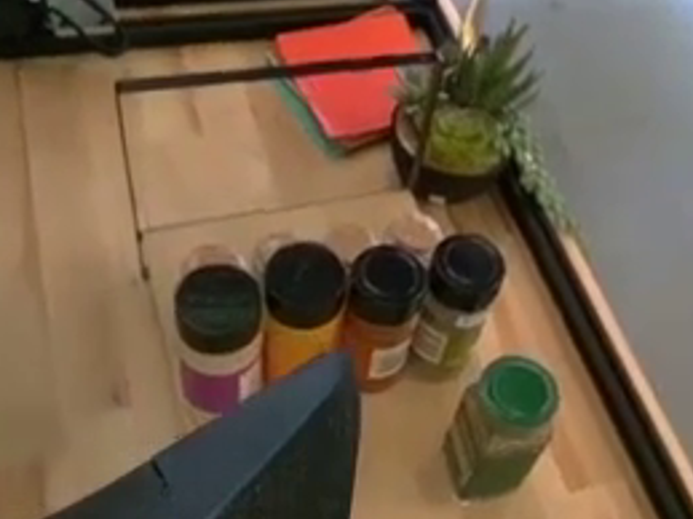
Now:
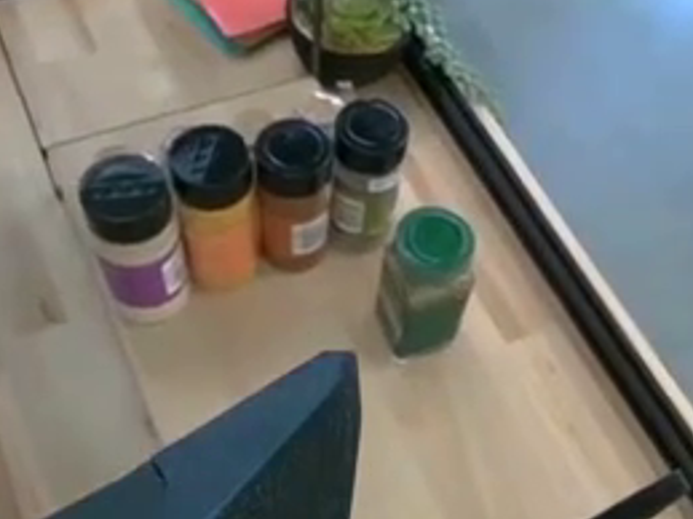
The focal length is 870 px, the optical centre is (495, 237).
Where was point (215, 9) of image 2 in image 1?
[321, 109]
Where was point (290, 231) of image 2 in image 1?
[371, 355]
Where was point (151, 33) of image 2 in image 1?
[256, 123]
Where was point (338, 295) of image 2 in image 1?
[407, 420]
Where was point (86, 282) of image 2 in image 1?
[159, 370]
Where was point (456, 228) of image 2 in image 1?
[542, 383]
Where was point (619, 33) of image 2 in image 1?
out of view
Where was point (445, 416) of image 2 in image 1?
out of view
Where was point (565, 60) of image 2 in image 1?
[641, 176]
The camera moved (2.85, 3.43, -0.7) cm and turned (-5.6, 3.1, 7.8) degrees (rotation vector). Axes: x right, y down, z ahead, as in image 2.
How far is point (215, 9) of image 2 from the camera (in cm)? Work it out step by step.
In image 1: (321, 109)
Lens distortion: small
Corrected for the turn = (321, 109) rotated by (5.6, -3.1, -7.8) degrees = (246, 48)
Shift in y = 48 - 9 = 39 px
Pixels from centre = 48 - 237 = -189 px
Depth = (focal length * move down - pixels from centre * move ahead) / shift = (870 * 3.43 - (-189) * (-0.7)) / 39 = (2984.1 - 132.3) / 39 = 2851.8 / 39 = 73.1 cm
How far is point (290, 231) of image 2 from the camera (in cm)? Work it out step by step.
In image 1: (371, 355)
Lens distortion: small
Corrected for the turn = (371, 355) rotated by (5.6, -3.1, -7.8) degrees = (336, 289)
Shift in y = 289 - 231 = 58 px
Pixels from centre = 289 - 237 = 52 px
Depth = (focal length * move down - pixels from centre * move ahead) / shift = (870 * 3.43 - 52 * (-0.7)) / 58 = (2984.1 - (-36.4)) / 58 = 3020.5 / 58 = 52.1 cm
